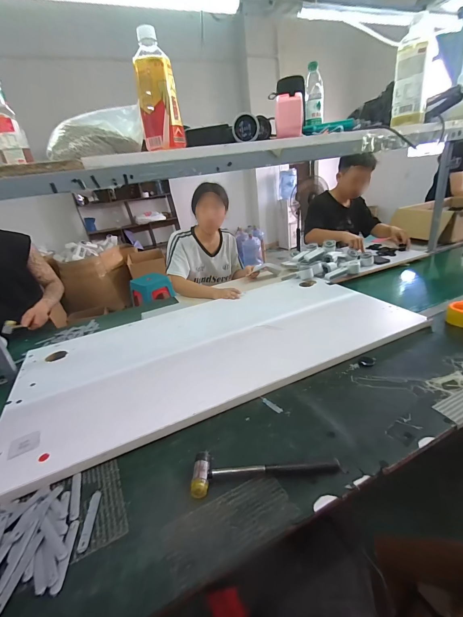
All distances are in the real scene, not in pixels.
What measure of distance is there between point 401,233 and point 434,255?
21.6 cm

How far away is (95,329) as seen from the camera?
3.780 feet

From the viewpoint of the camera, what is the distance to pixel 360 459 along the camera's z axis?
20.49 inches

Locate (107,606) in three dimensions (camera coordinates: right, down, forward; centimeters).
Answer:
(-16.3, 39.0, 37.7)

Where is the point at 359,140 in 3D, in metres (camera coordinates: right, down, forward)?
(0.290, -0.380, 0.653)

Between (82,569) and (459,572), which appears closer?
(82,569)

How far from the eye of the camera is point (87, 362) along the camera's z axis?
2.927 ft

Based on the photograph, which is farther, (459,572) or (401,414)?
(459,572)

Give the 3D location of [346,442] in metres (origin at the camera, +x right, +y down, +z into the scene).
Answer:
(0.222, 0.258, 0.556)

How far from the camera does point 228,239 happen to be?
5.116ft

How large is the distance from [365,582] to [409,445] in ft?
0.813

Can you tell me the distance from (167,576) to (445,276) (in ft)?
6.409

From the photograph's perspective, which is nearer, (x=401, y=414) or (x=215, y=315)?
(x=401, y=414)

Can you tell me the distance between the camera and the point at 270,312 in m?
1.159

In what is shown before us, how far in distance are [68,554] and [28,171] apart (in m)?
0.591

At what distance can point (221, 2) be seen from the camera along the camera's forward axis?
3.095 ft

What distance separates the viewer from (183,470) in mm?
549

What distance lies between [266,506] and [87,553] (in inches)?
11.08

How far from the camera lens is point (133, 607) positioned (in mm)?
375

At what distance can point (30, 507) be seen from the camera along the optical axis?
0.499 meters

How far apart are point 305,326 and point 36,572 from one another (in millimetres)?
777

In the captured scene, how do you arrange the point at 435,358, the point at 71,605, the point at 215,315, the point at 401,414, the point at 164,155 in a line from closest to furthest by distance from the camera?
the point at 71,605, the point at 164,155, the point at 401,414, the point at 435,358, the point at 215,315

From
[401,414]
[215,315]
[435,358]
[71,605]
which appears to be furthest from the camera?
[215,315]
